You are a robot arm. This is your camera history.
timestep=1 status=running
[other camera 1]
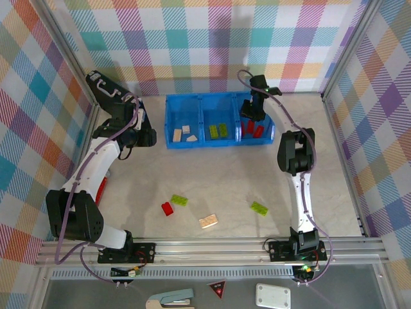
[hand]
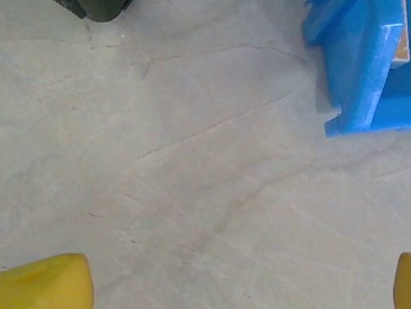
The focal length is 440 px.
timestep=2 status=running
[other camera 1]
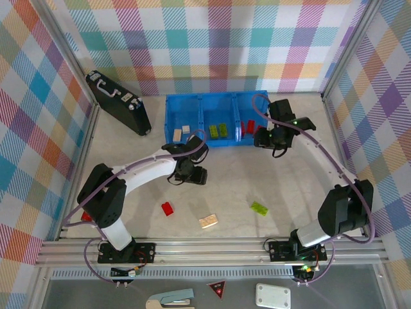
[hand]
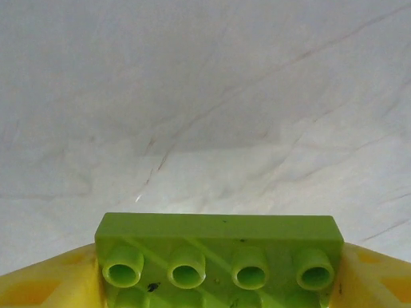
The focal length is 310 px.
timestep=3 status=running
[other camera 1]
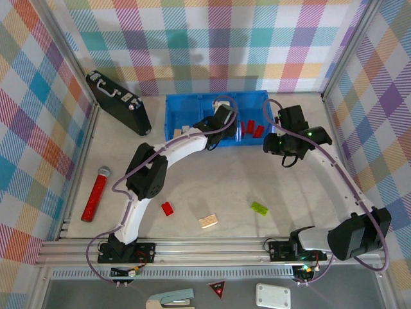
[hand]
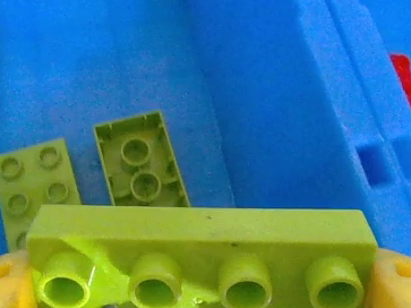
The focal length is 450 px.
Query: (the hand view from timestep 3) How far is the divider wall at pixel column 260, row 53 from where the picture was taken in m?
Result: ~0.158m.
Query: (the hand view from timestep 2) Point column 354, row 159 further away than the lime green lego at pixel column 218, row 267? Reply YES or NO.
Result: YES.
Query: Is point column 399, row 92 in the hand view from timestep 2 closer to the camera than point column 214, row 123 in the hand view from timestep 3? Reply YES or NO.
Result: YES.
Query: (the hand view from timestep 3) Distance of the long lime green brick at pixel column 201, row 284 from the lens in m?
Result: ~0.086m.
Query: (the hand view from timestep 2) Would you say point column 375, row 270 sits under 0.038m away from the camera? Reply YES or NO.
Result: NO.
